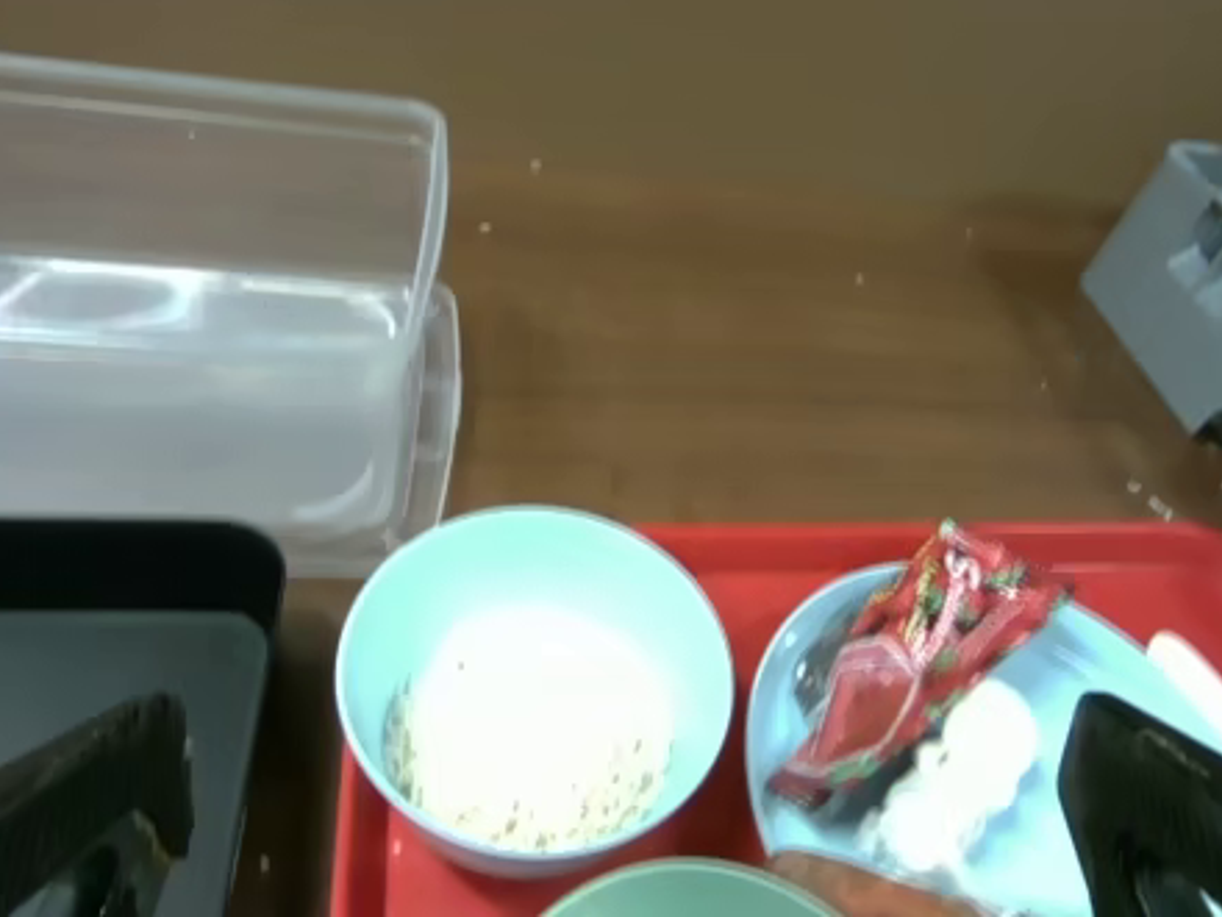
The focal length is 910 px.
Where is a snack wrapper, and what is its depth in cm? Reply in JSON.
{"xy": [923, 646], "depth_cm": 32.0}
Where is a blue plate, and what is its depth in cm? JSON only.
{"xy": [784, 662], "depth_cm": 32.6}
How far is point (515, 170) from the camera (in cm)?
58.6
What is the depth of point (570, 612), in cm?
33.1
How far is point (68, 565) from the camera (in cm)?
29.9
